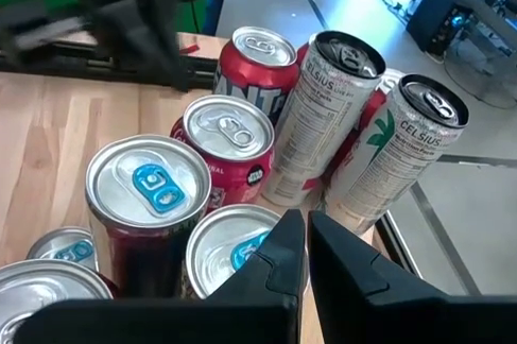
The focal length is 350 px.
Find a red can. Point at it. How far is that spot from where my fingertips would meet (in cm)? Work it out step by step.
Where the fingertips would meet: pixel (313, 227), depth ≈ 10.9 cm
Red can: pixel (223, 125), depth ≈ 20.4 cm
Forward = object depth − fingertip depth = 20.4 − 10.9 = 9.5 cm
Right of the fingertips ≈ -4.4 cm
Down from the fingertips ≈ -4.4 cm
Straight-line distance = √(forward² + right² + down²) = √(9.5² + (-4.4)² + (-4.4)²) = 11.4 cm
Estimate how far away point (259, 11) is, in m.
2.79
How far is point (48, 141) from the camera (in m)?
0.47
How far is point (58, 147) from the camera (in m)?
0.47
